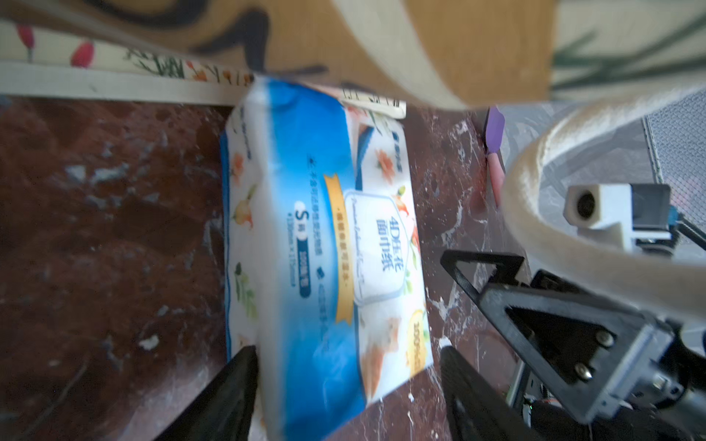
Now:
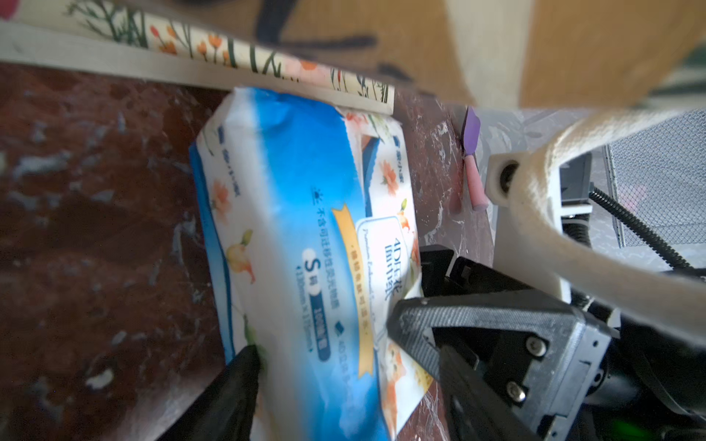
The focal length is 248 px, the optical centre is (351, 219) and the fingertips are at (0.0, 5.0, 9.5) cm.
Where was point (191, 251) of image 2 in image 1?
[218, 242]
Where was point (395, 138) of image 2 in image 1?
[394, 133]
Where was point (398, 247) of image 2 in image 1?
[395, 226]
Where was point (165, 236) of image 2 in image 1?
[198, 230]
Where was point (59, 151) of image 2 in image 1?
[120, 163]
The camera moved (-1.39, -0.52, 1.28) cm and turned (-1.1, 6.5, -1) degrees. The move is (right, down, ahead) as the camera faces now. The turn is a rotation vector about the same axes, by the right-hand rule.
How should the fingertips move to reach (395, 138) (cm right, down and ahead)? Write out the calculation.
Same point in image 1: (394, 133)
Lens distortion: small
With the camera's turn undone = (394, 133) rotated by (1.1, -6.5, 1) degrees = (367, 129)
Disparity in x = 367 - 395 = -28 px
Pixels from centre = 367 - 351 = 16 px
Depth = (focal length * move right - pixels from centre * move ahead) / disparity = (248 * (-1.39) - 16 * 1.28) / (-28) = (-344.72 - 20.48) / (-28) = -365.2 / (-28) = 13.0 cm
Right of the camera ~ 2.3 cm
Down from the camera ~ -4.0 cm
From the fingertips = (right, down, depth) - fingertips = (2.3, -4.0, 13.0) - (0.0, 5.0, 9.5) = (2.3, -9.0, 3.5) cm
If I closed now, would that point be between the fingertips? no
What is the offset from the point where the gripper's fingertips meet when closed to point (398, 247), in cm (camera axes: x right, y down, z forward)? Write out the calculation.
Same point in image 1: (395, 226)
Lens distortion: small
With the camera's turn undone = (395, 226) rotated by (1.1, -6.5, 1) degrees = (366, 222)
Disparity in x = 366 - 398 = -32 px
Pixels from centre = 366 - 351 = 15 px
Depth = (focal length * move right - pixels from centre * move ahead) / disparity = (248 * (-1.39) - 15 * 1.28) / (-32) = (-344.72 - 19.2) / (-32) = -363.92 / (-32) = 11.4 cm
Right of the camera = (x - centre x) * depth / focal length = (398 - 351) * 11.4 / 248 = 2.2 cm
Down from the camera = (y - centre y) * depth / focal length = (247 - 219) * 11.4 / 248 = 1.3 cm
From the fingertips = (right, down, depth) - fingertips = (2.2, 1.3, 11.4) - (0.0, 5.0, 9.5) = (2.2, -3.7, 1.9) cm
If I closed now, would that point be between the fingertips? no
